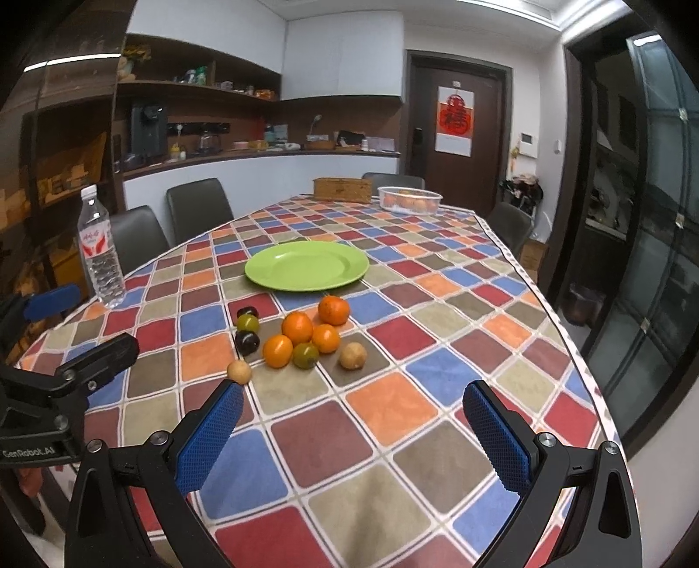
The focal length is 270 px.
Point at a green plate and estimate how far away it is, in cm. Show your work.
Location: (302, 265)
Edges: (245, 266), (368, 266)
Size in pixels = 368 − 245 = 123 px
Real size ≈ 21.9 cm
Depth = focal length × real size / size in pixels = 270 × 21.9 / 123 = 48.1 cm
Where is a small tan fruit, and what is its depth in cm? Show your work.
Location: (353, 355)
Edges: (348, 369), (357, 342)
Size in pixels = √((357 − 348)² + (369 − 342)²) = 28 px
Real size ≈ 2.9 cm
Depth = focal length × real size / size in pixels = 270 × 2.9 / 28 = 28.0 cm
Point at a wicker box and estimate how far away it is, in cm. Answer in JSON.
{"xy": [326, 188], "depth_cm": 110.4}
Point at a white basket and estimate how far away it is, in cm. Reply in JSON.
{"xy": [396, 200], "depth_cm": 95.4}
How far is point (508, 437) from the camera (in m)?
0.068
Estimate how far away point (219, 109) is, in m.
1.493
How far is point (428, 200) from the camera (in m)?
0.938
